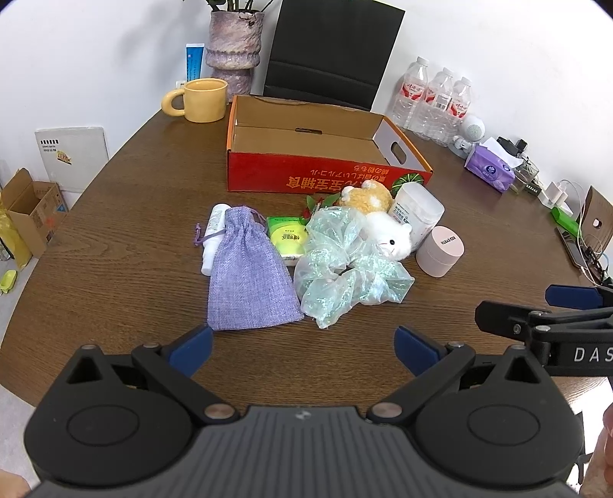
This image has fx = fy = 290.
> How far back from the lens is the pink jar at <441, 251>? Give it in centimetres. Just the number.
34.7
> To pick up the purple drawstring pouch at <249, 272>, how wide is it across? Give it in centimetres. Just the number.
8.6
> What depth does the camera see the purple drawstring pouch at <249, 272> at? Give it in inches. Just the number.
11.9
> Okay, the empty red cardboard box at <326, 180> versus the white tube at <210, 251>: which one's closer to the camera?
white tube
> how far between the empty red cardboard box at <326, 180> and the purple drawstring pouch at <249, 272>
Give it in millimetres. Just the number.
196
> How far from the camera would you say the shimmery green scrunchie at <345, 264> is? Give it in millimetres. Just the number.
310
